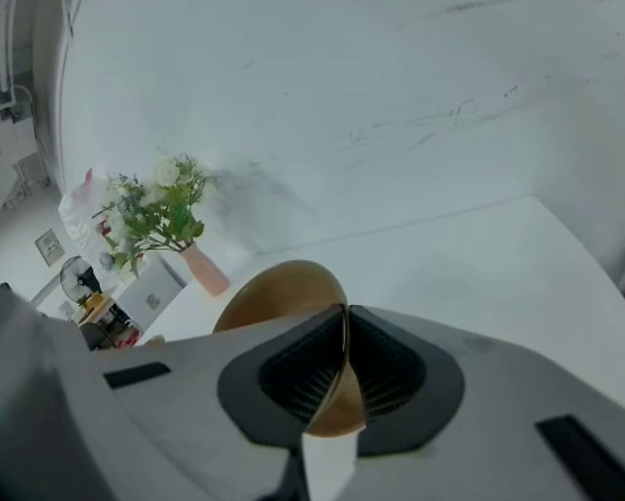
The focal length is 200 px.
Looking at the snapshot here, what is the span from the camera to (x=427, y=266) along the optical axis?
0.796ft

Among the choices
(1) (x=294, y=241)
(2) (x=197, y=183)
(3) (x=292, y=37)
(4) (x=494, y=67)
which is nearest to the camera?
(4) (x=494, y=67)

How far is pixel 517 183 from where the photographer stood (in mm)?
200

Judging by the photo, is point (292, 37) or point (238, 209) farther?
point (238, 209)

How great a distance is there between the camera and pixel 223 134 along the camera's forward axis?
350 millimetres

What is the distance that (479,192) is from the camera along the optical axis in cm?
23.9

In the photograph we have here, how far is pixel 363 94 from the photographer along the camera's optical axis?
21.8 cm

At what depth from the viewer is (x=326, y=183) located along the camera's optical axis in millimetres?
336

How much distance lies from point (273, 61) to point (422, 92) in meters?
0.23

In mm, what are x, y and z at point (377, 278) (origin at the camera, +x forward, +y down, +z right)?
(277, 42, 92)

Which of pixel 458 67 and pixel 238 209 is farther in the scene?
pixel 238 209

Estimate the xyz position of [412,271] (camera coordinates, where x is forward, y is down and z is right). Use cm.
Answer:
(25.0, 3.2, 13.5)

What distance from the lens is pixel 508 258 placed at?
0.573ft

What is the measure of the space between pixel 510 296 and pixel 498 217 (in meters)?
0.14

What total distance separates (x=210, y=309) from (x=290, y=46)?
52.3 cm

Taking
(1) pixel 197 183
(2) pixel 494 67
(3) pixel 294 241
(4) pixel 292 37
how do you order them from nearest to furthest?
(2) pixel 494 67, (4) pixel 292 37, (1) pixel 197 183, (3) pixel 294 241

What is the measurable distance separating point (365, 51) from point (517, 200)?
0.34 meters

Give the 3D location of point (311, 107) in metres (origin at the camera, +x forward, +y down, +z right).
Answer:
(0.258, -0.219, -0.008)

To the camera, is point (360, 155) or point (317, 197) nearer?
point (360, 155)

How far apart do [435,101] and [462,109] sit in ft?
0.14

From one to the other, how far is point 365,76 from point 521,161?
0.27 m

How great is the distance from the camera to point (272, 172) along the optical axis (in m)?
0.36

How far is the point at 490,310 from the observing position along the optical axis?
0.510 feet
